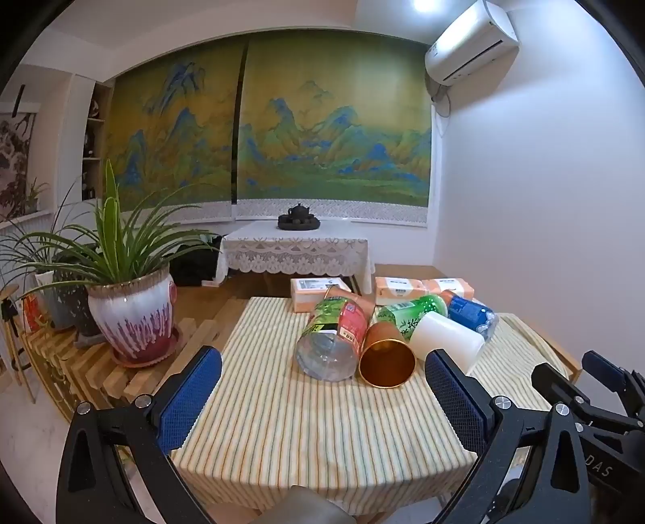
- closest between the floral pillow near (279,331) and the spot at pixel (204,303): Floral pillow not found
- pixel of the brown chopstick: Brown chopstick not found
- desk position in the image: (306,424)
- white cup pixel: (446,341)
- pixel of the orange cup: (385,358)
